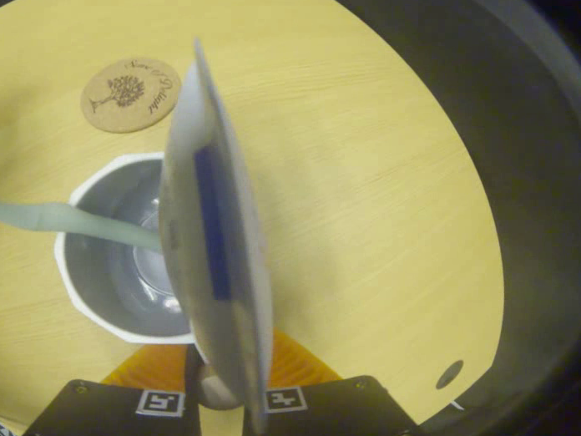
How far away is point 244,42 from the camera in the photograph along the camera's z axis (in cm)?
22.5

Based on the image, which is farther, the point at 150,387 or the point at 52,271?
the point at 52,271

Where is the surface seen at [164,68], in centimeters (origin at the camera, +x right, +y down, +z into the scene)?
(-11.0, -16.4, 19.6)

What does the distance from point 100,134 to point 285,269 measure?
0.651ft

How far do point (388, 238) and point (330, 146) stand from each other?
103 mm

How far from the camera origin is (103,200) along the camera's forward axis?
0.310ft

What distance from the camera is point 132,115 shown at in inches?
7.11

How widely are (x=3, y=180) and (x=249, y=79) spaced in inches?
10.35

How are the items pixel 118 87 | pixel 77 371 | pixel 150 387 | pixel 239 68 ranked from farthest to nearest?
1. pixel 239 68
2. pixel 118 87
3. pixel 77 371
4. pixel 150 387

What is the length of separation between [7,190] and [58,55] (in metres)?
0.195

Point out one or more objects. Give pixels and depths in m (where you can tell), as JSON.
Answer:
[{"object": "coaster", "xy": [130, 95], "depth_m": 0.182}, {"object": "toothbrush", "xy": [1, 208]}, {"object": "cup", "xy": [105, 266], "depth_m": 0.110}]

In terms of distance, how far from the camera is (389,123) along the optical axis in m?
0.253

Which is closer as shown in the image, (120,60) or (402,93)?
(120,60)

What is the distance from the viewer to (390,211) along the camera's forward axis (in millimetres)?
231

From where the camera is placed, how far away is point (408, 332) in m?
0.221

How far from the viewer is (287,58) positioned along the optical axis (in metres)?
0.233

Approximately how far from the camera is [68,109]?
0.163 m

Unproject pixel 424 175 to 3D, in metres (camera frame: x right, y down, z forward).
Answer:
(0.145, -0.046, 0.254)
